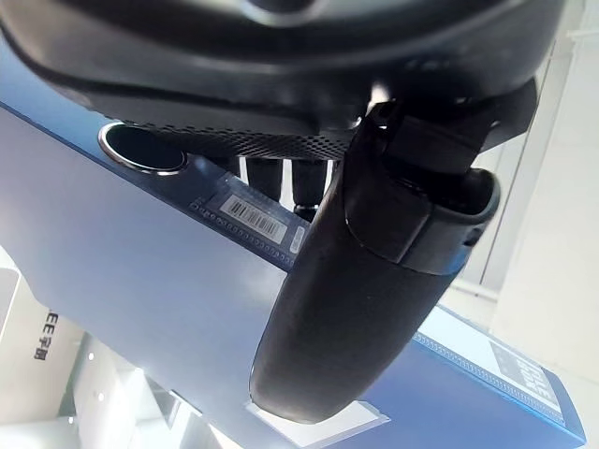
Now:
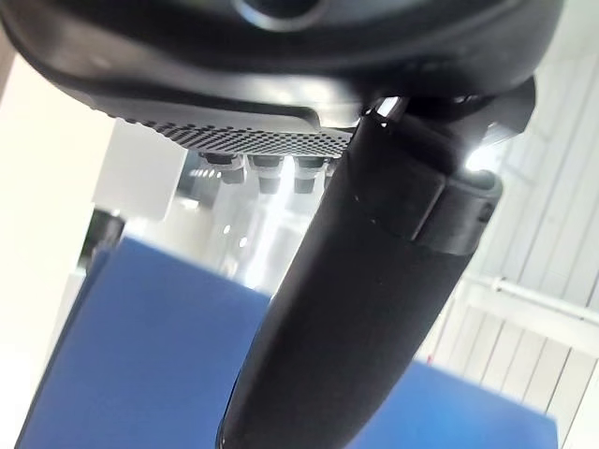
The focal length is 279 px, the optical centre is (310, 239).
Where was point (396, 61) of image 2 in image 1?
on the gripper
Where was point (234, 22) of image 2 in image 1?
on the gripper
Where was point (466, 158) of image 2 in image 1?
moved
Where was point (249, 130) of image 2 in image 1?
on the gripper
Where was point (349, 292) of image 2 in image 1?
on the gripper
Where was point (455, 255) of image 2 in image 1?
on the gripper
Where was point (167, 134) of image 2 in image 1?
on the gripper
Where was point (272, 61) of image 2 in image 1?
on the gripper
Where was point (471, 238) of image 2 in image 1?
on the gripper
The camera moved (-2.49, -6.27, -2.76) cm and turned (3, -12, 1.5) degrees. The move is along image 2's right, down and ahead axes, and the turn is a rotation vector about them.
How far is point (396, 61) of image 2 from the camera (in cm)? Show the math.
Match in image 1: it moves with the camera, so can't triangulate
Estimated depth ≈ 4.1 cm
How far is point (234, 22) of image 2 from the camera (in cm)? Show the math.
Match in image 1: it moves with the camera, so can't triangulate
Estimated depth ≈ 3.7 cm
